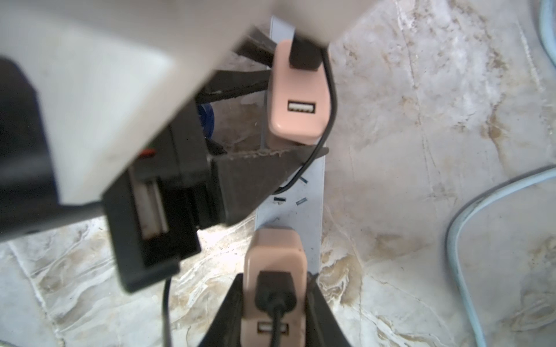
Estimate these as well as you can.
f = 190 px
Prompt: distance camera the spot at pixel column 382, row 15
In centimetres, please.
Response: about 17.0 centimetres

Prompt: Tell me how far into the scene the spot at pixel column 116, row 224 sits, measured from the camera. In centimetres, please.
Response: about 4.9 centimetres

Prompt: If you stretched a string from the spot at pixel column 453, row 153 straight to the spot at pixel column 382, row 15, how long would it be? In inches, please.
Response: about 5.3 inches

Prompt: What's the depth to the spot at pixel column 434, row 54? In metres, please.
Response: about 0.176 metres

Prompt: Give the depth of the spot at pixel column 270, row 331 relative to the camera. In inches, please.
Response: about 2.7 inches

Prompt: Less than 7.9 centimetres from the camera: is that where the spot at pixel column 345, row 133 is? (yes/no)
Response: no

